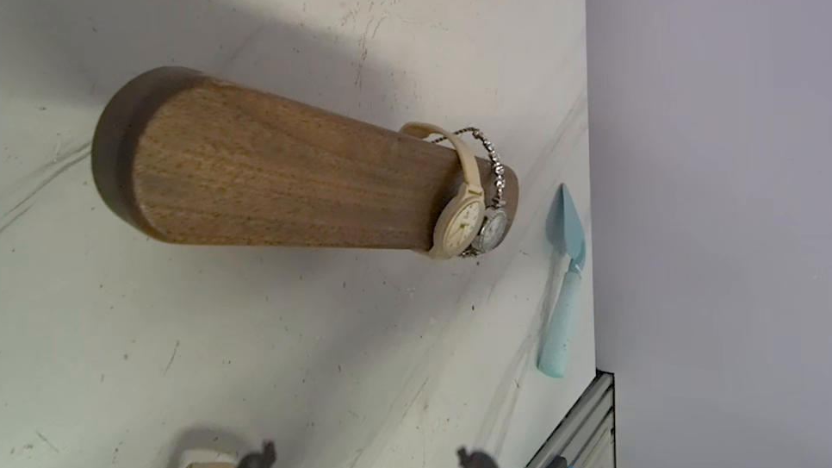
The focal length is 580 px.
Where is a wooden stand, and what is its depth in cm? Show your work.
Position in the image: (224, 165)
Edges: (253, 245), (295, 102)
Size in pixels = √((295 - 253)² + (245 - 102)²) = 149 px
Actual size ≈ 4.7 cm
Distance from the camera = focal length × actual size / size in pixels = 580 × 4.7 / 149 = 18.3 cm
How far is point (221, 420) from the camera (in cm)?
28.0
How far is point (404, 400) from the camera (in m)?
0.406
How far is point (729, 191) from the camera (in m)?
0.715
